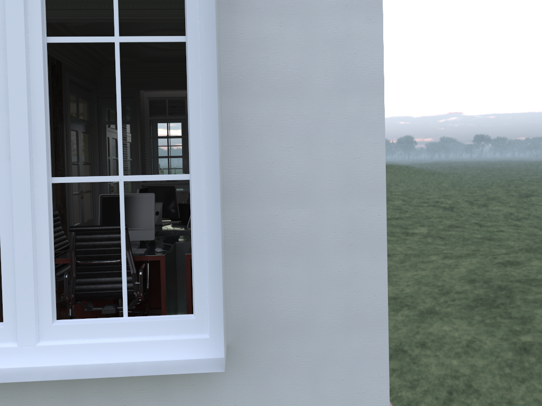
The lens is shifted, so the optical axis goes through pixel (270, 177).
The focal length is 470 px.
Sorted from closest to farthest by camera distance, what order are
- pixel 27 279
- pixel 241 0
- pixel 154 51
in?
pixel 27 279
pixel 241 0
pixel 154 51

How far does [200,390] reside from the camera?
1.99 metres

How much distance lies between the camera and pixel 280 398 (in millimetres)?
2013

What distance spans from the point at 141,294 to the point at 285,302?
1.96 m

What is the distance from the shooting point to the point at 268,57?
1974 mm

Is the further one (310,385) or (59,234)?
(59,234)

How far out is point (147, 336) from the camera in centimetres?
185

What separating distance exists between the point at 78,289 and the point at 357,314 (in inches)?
95.9

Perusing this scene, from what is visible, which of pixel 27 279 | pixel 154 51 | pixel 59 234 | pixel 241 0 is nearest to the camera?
pixel 27 279

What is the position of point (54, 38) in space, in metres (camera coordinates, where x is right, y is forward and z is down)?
(-0.84, 1.82, -0.54)

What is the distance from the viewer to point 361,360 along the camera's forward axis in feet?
6.67

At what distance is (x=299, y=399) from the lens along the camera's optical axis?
6.62ft

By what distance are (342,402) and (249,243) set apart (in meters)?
0.80

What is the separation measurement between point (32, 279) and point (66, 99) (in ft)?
15.5

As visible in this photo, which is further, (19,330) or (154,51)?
(154,51)

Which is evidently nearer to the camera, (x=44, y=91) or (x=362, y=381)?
(x=44, y=91)

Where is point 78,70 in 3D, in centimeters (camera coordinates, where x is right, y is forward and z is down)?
(-262, 638, -145)

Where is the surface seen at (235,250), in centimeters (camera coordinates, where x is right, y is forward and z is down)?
(-15, 199, 31)

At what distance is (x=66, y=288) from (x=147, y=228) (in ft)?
2.74

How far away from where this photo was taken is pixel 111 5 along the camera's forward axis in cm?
413

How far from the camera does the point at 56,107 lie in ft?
18.7

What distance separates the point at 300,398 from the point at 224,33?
1.59 meters

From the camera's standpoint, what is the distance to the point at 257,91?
6.48 ft
